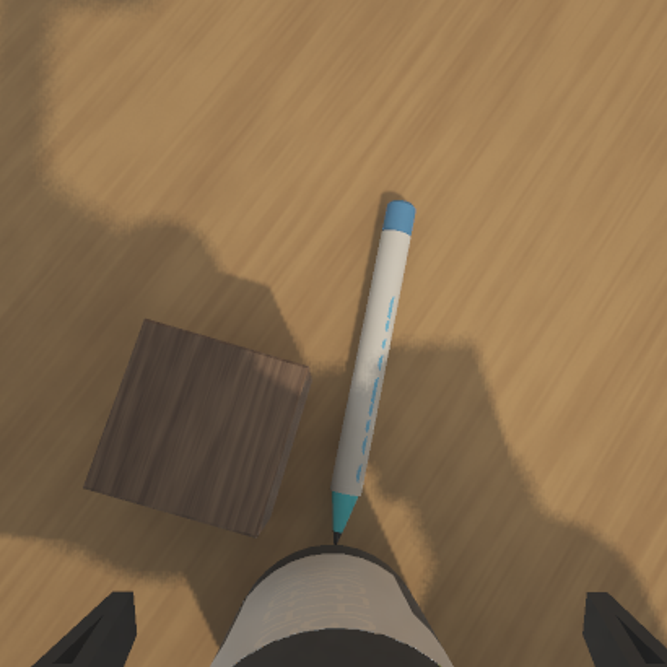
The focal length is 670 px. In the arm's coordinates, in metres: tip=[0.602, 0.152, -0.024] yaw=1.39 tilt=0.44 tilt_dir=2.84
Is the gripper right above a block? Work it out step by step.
Block: at (200, 428)
Going straight down, the gripper lands at: (358, 599)
Error right in the picture ~ -0.036 m
Error up in the picture ~ 0.040 m
Picture right, in the arm's axes = (cos(yaw), sin(yaw)) = (cos(1.39), sin(1.39)) = (0.180, 0.984)
Picture up, in the arm's axes = (-sin(yaw), cos(yaw)) = (-0.984, 0.180)
Move = error right * picture right + error up * picture up = -0.036 * (0.180, 0.984) + 0.040 * (-0.984, 0.180) = (-0.046, -0.028) m
Target = tip + move = (0.602, 0.152) + (-0.046, -0.028) = (0.556, 0.124) m
Distance to move = sqrt((-0.046)**2 + (-0.028)**2) = 0.054 m
Lined up (within 0.02 m)? 0.054 >= 0.02, so no
